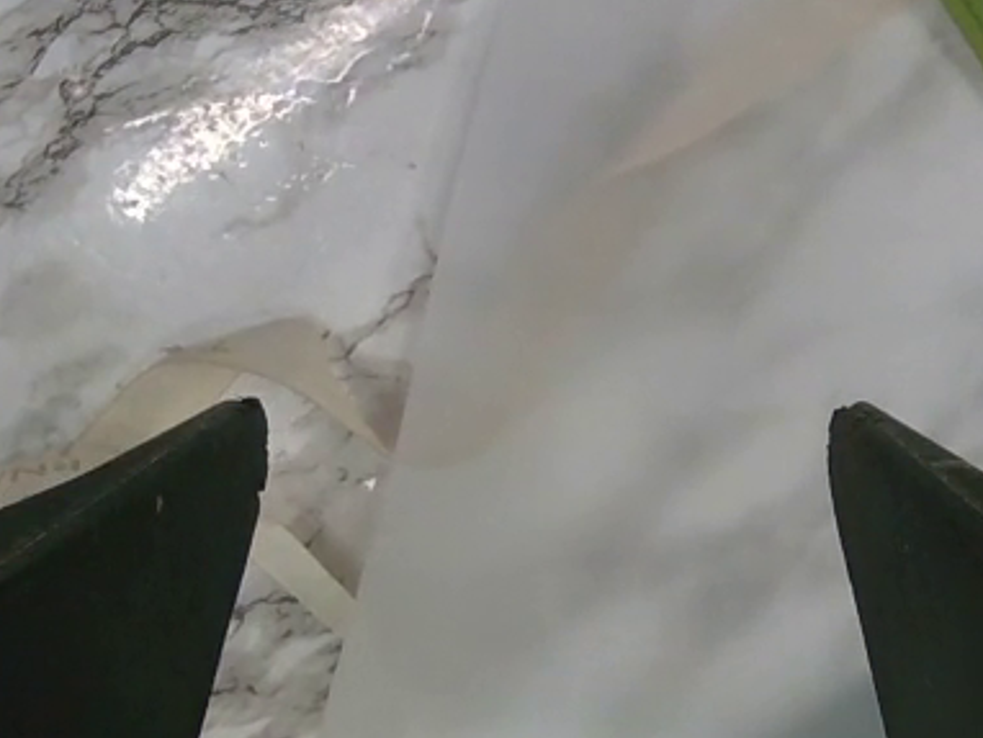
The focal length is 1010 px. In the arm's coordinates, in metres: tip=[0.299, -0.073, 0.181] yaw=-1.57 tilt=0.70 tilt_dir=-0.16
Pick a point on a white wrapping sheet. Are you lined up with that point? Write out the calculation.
White wrapping sheet: pixel (678, 279)
Spot straight below the gripper: (490, 262)
Error right in the picture ≈ 0.059 m
Error up in the picture ≈ -0.006 m
Picture right, in the arm's axes = (cos(yaw), sin(yaw)) = (cos(-1.57), sin(-1.57)) = (0.001, -1.000)
Picture up, in the arm's axes = (-sin(yaw), cos(yaw)) = (1.000, 0.001)
Move = error right × picture right + error up × picture up = 0.059 × (0.001, -1.000) + (-0.006) × (1.000, 0.001) = (-0.006, -0.059) m
New position = tip + move = (0.299, -0.073) + (-0.006, -0.059) = (0.293, -0.132) m
Distance to move = √((-0.006)² + (-0.059)²) = 0.059 m
Lined up (within 0.02 m)? 0.059 ≥ 0.02, so no
